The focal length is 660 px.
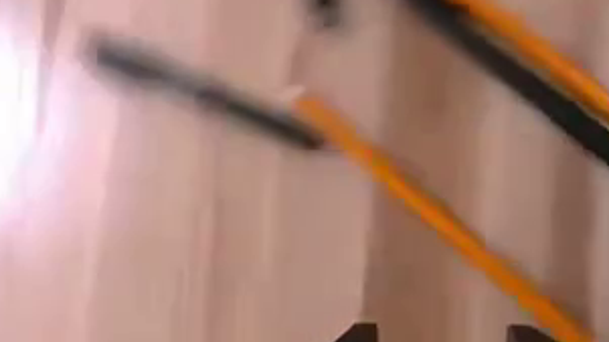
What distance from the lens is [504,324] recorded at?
0.756 feet

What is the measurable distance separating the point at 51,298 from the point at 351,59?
17.7cm

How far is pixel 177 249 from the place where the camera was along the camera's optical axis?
0.30 meters

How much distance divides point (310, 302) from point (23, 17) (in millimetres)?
224

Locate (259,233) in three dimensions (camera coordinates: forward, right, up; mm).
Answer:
(282, -18, -27)

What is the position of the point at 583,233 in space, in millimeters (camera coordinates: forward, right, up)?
(227, 102, -22)

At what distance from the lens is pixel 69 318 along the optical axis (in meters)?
0.31

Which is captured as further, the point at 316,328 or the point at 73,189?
the point at 73,189

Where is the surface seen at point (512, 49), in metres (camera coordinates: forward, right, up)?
(0.255, 0.082, 0.048)

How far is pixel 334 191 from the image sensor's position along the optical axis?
0.27 m

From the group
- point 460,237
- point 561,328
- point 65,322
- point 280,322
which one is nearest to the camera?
point 561,328

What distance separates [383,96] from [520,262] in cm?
9.0

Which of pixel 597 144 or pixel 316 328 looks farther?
pixel 316 328

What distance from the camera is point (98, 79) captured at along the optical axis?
1.115 ft

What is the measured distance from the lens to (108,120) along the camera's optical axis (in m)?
0.33

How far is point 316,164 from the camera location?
0.917 feet

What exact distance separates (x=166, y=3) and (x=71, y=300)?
0.483 feet

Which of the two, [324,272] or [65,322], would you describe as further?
[65,322]

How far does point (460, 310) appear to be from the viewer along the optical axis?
239 mm

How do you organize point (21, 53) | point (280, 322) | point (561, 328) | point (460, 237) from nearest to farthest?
1. point (561, 328)
2. point (460, 237)
3. point (280, 322)
4. point (21, 53)

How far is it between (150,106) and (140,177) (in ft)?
0.11

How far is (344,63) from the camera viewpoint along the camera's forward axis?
28.6 centimetres

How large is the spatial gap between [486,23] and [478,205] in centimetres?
7.4
